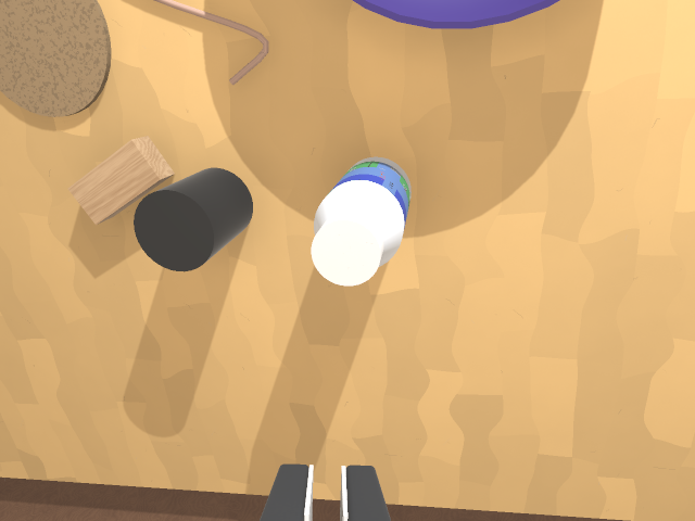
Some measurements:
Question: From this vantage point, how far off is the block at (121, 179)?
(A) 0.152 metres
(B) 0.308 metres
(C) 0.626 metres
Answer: B

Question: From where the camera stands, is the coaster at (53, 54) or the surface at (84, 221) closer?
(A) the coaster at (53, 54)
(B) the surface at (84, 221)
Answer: A

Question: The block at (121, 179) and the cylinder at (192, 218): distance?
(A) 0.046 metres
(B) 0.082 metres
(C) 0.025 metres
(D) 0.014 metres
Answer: B

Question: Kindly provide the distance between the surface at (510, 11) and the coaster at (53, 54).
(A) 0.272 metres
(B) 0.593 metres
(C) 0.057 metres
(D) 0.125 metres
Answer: A

